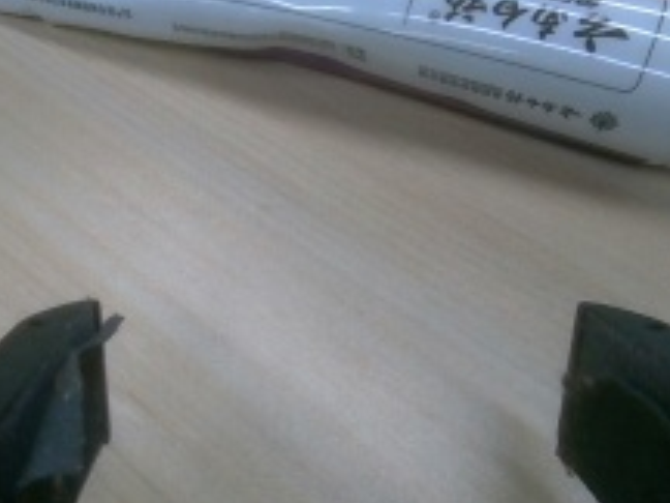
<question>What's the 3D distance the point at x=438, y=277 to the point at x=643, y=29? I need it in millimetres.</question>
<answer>57</answer>
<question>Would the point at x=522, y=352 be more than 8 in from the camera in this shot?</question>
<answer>no</answer>
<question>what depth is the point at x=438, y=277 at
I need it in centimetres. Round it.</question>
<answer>14</answer>
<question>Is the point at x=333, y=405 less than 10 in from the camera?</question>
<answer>yes</answer>
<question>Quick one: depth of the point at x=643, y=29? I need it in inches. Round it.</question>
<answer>5</answer>
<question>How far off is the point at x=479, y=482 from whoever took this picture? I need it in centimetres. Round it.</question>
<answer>12</answer>
